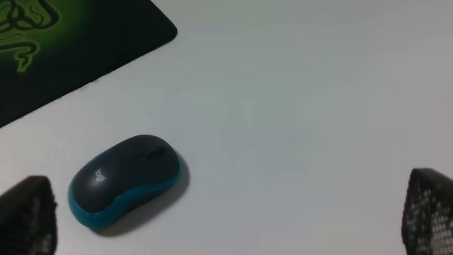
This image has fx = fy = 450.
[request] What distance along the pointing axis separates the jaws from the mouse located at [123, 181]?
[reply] Looks like 21.5 cm.
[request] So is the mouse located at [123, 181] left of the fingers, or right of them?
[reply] Going by the photo, left.
